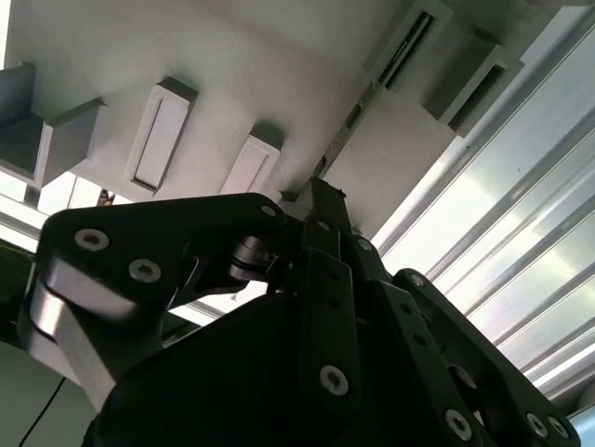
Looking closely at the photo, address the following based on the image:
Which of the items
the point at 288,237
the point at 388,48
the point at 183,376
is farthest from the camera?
the point at 388,48

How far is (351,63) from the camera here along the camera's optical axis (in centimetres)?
16.7

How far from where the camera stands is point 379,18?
0.513 feet

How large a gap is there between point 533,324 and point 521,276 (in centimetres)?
4.9

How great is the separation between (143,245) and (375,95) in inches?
4.99

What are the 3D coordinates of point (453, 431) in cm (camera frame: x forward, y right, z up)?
(6.3, 2.7, -3.6)

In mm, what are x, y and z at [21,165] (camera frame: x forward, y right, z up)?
(163, -122, 25)

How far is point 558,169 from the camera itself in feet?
0.643

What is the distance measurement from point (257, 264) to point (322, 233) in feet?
0.078

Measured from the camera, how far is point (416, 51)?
14.2 cm

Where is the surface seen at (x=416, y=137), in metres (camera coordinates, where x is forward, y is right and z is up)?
(0.183, 0.060, 0.041)

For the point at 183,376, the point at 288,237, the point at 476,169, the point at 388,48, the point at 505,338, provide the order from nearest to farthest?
the point at 183,376 → the point at 288,237 → the point at 388,48 → the point at 476,169 → the point at 505,338

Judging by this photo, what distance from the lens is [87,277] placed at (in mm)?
68

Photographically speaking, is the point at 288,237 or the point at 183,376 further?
the point at 288,237

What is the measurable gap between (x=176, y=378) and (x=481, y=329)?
0.838 ft

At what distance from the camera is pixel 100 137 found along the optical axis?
190mm

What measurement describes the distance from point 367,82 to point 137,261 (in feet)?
0.446

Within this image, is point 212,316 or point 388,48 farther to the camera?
point 212,316

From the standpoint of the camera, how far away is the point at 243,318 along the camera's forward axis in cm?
7.9

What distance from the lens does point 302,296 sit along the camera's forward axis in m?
0.084

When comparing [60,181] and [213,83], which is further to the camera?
[60,181]

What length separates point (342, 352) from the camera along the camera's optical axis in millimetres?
72

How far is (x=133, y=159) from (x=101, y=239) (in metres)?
0.121
